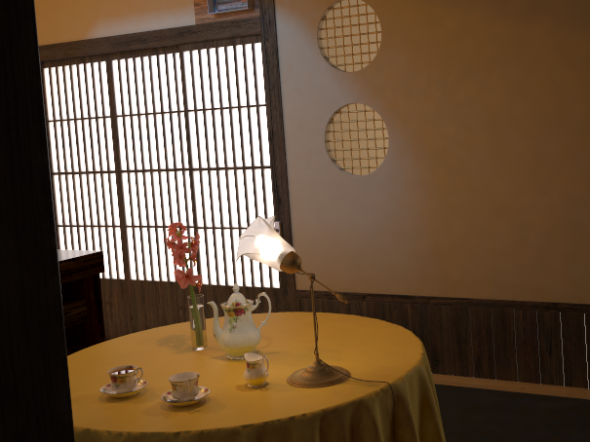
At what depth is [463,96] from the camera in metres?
4.52

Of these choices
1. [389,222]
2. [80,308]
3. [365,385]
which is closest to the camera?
[365,385]

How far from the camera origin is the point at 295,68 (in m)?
5.08

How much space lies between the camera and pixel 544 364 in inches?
177

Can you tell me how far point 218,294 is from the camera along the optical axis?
568 cm

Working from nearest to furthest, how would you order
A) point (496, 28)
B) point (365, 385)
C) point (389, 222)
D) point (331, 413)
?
point (331, 413), point (365, 385), point (496, 28), point (389, 222)

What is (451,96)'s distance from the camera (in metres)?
4.56

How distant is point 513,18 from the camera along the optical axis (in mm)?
4306

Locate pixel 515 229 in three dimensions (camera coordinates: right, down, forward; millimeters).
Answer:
(1158, 46, 4477)

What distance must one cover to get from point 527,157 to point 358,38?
2.13 meters

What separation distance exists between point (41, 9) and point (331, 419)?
15.3ft

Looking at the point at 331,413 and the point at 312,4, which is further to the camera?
the point at 312,4

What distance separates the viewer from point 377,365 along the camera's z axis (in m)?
2.78

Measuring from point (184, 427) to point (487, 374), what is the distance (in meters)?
2.66

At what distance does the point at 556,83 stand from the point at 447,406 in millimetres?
1714

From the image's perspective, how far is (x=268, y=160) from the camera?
715cm

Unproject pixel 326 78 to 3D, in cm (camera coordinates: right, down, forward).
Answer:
(18, -83, 498)

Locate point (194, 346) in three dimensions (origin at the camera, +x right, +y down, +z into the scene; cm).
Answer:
(-35, 44, 317)

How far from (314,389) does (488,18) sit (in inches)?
100

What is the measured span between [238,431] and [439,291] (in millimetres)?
2595

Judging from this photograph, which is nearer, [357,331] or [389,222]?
[357,331]

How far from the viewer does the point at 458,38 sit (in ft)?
14.7
